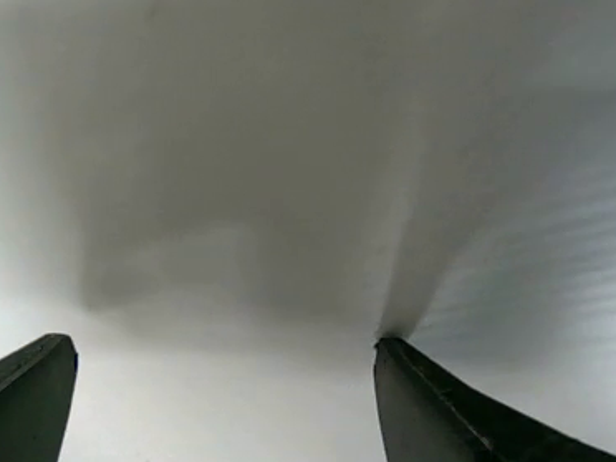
1. Tell me how far into the scene the surface at 414,123 sits, measured from the camera. Answer in a sentence.
I'd estimate 9.5 centimetres.
2. What is the Euclidean distance between the surface at 414,123 and the surface at 250,37? Tell me briefly.
Estimated: 2.6 centimetres.
3. The surface at 419,421 and the surface at 250,37: which one is nearer to the camera? Answer in a sentence.
That would be the surface at 250,37.
4. Please compute the straight-line distance between the surface at 302,451 and the surface at 371,237. Tell me briefly.
About 12.1 centimetres, straight-line.
5. depth check: the surface at 371,237 vs the surface at 302,451, which is farther
Answer in a sentence.
The surface at 302,451 is farther.
6. Could you estimate how far the surface at 126,156 is from the camera? Tell me briefly.
About 10.8 centimetres.
7. What is the direct line distance between the surface at 221,60 and the surface at 126,156? Tell me briefly.
approx 2.8 centimetres
